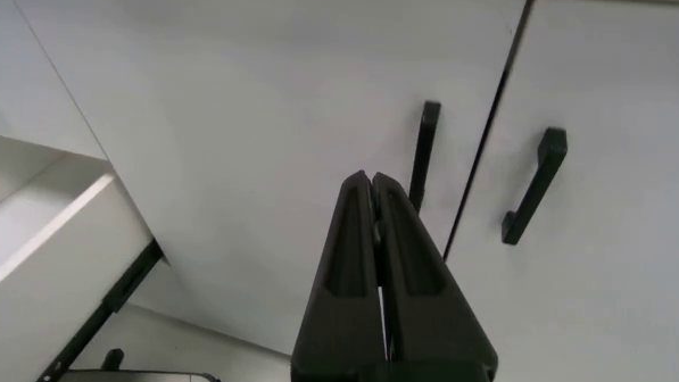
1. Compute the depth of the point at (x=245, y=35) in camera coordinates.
Estimated at 9.6 in.
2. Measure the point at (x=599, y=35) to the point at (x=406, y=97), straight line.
Around 4.2 in.
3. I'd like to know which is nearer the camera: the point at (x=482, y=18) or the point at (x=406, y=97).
That's the point at (x=482, y=18).
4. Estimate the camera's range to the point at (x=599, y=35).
I'd say 7.2 in.
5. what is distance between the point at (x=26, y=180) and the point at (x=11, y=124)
I get 11.4 in.
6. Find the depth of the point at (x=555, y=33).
Roughly 7.4 in.
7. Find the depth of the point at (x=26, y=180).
It's roughly 26.0 in from the lens.
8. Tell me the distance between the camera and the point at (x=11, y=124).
About 17.2 in from the camera.
